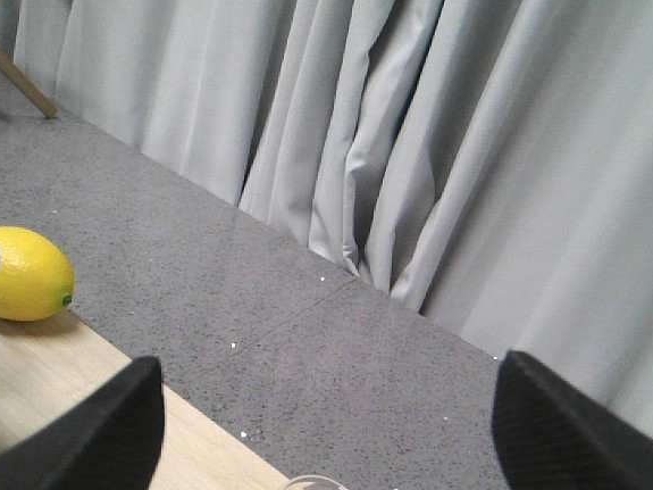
Prompt: Along the gripper's pointing direction, how far is the fingertip plane from the lemon?
Response: 25.8 centimeters

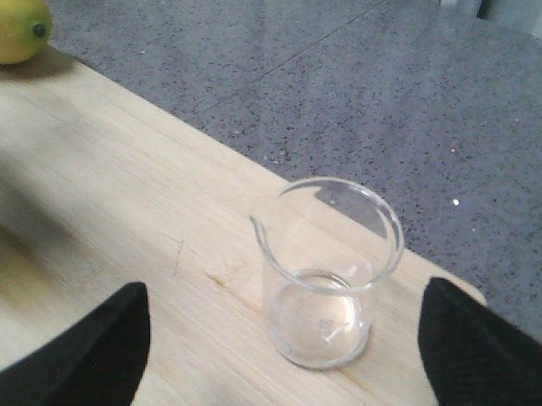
Prompt: Along the gripper's pointing direction, how far is the fingertip plane from the lemon?
Response: 20.5 centimeters

